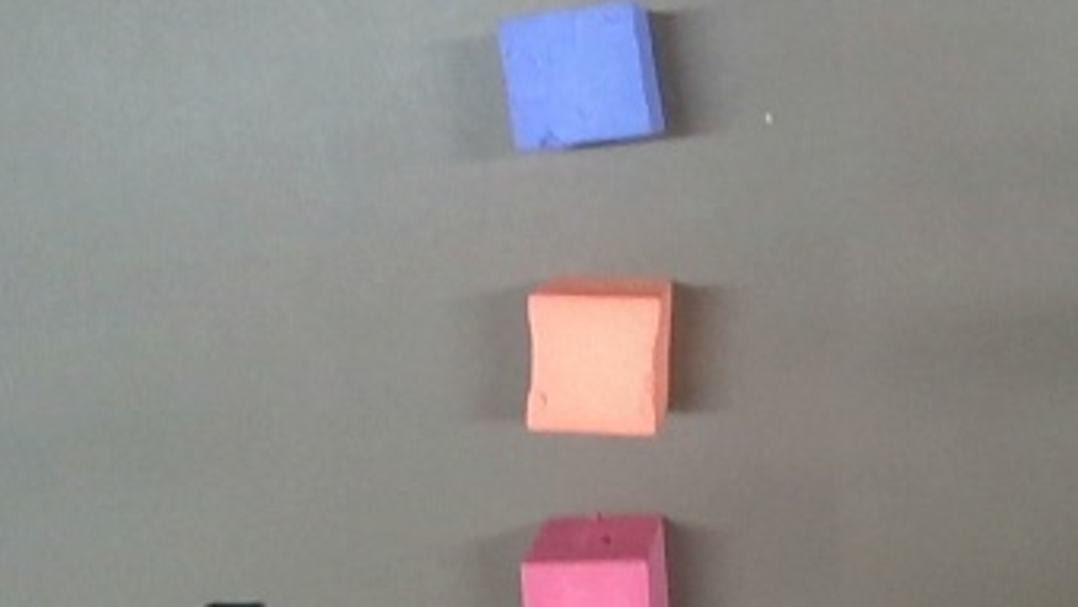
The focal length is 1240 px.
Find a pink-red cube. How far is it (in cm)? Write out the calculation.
Location: (593, 599)
Edges: (523, 600), (669, 600)
Size in pixels = 669 − 523 = 146 px
Physical size ≈ 6.8 cm
Distance from the camera = focal length × physical size / size in pixels = 1240 × 6.8 / 146 = 57.8 cm
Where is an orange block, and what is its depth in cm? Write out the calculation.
Location: (599, 360)
Edges: (529, 359), (669, 359)
Size in pixels = 669 − 529 = 140 px
Physical size ≈ 6.4 cm
Distance from the camera = focal length × physical size / size in pixels = 1240 × 6.4 / 140 = 56.7 cm
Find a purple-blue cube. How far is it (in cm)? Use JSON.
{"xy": [580, 74], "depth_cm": 54.1}
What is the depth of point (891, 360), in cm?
60.6
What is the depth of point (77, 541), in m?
0.644
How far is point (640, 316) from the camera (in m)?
0.562
